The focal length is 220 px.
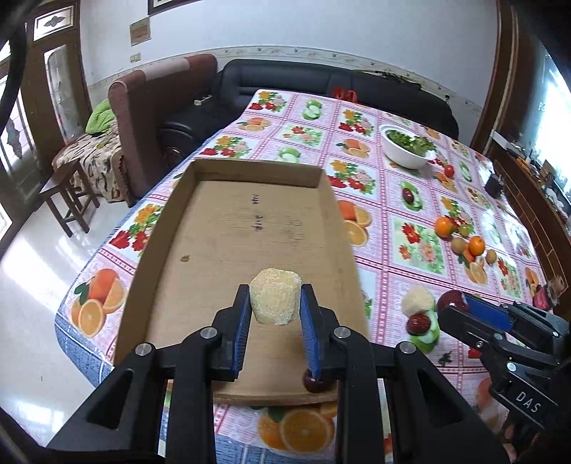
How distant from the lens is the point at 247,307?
0.10 meters

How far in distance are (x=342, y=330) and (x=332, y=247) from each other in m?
0.18

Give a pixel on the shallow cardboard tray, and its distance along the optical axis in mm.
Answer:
(249, 221), 280 mm

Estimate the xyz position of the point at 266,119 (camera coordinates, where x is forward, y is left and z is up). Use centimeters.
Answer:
(51.1, 2.2, 29.3)

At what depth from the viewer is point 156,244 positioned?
0.22m

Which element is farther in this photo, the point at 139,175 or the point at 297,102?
the point at 139,175

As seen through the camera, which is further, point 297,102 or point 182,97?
point 182,97

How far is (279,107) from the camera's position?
52.7cm

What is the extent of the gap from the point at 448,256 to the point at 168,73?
1595 mm

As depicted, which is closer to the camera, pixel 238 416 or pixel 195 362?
pixel 195 362

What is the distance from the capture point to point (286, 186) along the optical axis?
338 millimetres

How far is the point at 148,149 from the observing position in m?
1.17

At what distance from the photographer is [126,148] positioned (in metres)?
1.09

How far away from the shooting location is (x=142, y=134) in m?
1.07

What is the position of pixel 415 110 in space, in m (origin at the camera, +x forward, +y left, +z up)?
(1.129, -0.991, 0.866)

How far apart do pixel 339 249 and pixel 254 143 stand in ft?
0.99

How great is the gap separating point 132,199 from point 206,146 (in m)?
1.35

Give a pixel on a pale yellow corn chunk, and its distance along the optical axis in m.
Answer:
[275,299], 0.110 m

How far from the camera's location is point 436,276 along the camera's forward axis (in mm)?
242
